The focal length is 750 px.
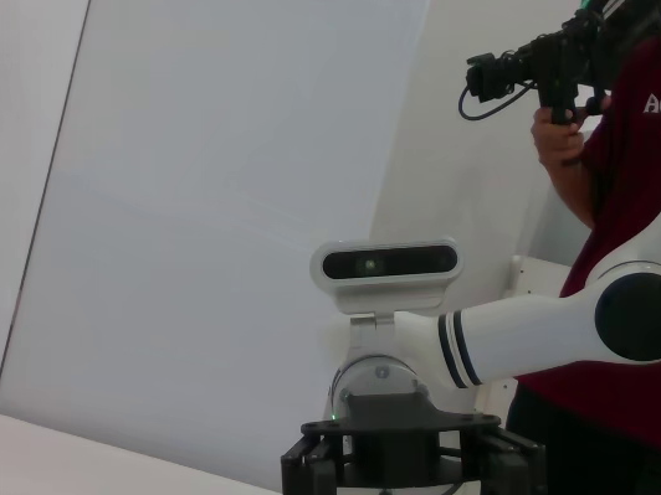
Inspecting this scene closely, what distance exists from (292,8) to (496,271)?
127.1 centimetres

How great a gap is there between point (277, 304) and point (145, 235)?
184mm

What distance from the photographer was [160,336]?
0.926 metres

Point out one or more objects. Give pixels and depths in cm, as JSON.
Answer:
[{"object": "dark red shirt", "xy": [645, 187], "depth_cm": 107.1}]

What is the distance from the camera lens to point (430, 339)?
576 millimetres

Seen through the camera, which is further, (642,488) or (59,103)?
(642,488)

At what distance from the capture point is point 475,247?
80.92 inches

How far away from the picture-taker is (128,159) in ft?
3.036

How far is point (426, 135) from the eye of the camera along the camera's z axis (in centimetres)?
207.1

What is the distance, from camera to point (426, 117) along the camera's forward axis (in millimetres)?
2070

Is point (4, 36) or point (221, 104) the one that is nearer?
point (4, 36)

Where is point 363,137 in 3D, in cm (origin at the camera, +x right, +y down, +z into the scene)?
(4.1, -13.7, 93.9)

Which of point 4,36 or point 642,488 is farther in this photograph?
point 642,488

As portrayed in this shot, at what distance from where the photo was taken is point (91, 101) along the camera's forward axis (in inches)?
36.36

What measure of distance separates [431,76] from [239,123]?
1.240 metres

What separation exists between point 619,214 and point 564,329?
605 mm

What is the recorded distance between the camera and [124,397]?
36.39 inches

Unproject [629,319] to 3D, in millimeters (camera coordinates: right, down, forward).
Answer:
(208, 51, 542)
